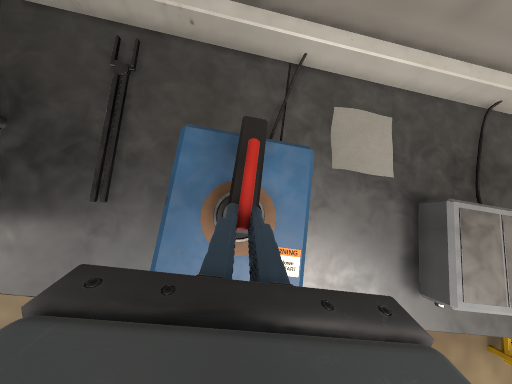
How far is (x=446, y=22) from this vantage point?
423 millimetres

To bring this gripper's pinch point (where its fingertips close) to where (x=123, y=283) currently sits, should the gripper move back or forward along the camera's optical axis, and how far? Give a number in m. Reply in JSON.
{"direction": "back", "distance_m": 0.144}

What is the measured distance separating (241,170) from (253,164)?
0.052 m

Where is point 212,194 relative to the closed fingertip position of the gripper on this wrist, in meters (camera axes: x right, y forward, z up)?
(-0.066, 0.130, 0.021)

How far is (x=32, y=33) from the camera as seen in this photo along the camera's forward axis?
431mm

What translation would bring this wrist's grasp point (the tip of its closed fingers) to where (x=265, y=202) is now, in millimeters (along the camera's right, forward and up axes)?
(33, 140, 6)

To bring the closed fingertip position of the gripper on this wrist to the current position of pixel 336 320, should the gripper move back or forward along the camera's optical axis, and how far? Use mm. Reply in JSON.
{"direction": "back", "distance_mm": 143}

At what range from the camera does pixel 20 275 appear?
1.177 feet

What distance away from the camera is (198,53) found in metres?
0.477

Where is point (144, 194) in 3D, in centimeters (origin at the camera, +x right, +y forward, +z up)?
(-25.2, 40.9, -0.6)

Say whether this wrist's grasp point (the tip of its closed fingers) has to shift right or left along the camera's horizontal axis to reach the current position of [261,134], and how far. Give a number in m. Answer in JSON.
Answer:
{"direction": "right", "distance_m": 0.023}

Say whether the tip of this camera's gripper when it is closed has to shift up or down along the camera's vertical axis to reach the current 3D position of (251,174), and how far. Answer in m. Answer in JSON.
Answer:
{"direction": "up", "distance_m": 0.044}

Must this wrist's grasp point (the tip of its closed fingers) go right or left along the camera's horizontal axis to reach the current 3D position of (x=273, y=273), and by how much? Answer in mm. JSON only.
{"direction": "right", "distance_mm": 24}

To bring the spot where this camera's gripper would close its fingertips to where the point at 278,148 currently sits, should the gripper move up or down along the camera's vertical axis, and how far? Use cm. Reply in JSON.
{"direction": "up", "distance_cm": 11.4}

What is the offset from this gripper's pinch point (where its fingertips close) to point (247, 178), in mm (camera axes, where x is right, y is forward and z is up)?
(6, -15, 40)

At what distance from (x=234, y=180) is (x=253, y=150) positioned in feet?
0.181

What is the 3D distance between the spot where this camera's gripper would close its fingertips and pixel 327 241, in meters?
0.321

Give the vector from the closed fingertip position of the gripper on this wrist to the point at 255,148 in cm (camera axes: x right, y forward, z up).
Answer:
(1.4, -0.2, 7.5)

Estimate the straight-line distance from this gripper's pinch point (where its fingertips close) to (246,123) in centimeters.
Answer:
14.6

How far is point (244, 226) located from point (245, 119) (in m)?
0.177
